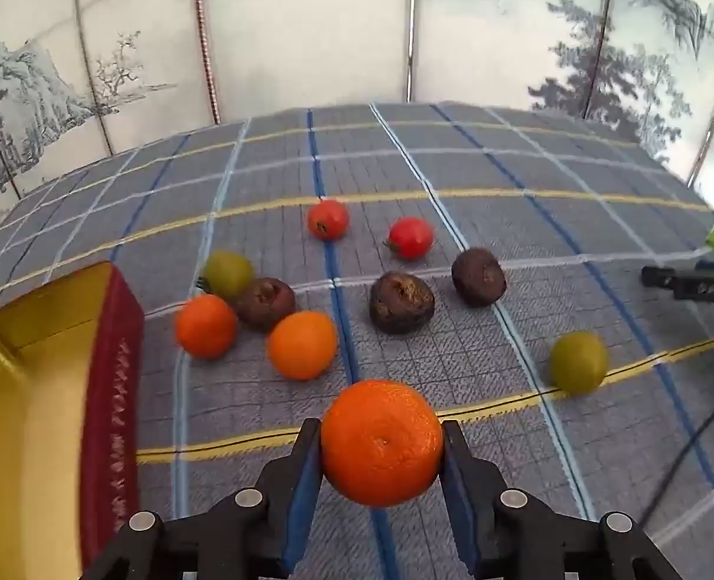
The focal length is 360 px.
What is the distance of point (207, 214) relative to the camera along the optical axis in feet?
1.067

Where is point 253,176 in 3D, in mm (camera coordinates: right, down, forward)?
(-114, -126, 375)

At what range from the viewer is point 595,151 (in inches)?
17.84

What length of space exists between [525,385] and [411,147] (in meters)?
0.319

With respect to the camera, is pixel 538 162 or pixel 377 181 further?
pixel 538 162

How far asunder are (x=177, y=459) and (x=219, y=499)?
0.034m

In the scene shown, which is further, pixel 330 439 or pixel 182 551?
pixel 330 439

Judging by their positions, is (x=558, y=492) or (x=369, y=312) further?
(x=369, y=312)

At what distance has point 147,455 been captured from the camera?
0.161m

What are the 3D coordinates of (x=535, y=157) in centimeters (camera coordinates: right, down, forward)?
(22.5, -17.8, 40.7)

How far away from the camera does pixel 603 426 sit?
16.0 centimetres

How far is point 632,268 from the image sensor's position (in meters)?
0.254

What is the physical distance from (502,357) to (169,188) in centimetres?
39.4

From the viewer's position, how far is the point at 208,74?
2.385 ft

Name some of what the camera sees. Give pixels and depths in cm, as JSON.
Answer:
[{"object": "green fruit", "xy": [579, 361], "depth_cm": 16.5}, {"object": "checked tablecloth", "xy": [540, 279], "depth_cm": 24.4}]

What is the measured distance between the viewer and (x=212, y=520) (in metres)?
0.063

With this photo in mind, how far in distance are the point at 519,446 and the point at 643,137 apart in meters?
1.108

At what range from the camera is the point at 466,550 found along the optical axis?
62 mm
